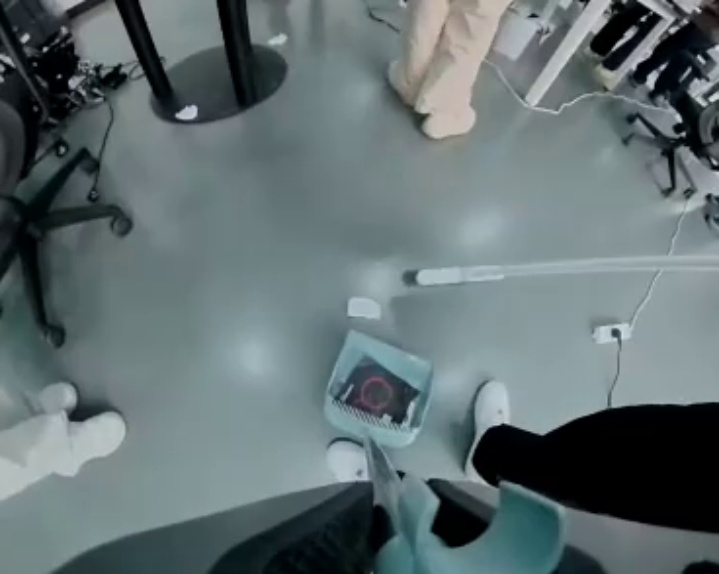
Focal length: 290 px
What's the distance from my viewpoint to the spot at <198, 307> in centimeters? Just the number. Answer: 80.9
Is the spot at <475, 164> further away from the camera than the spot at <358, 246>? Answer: Yes.
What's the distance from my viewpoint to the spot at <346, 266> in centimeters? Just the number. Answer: 88.4
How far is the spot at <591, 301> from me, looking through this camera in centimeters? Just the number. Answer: 93.3
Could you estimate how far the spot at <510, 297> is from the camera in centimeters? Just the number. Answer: 89.9
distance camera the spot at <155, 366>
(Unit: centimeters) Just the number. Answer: 74.2
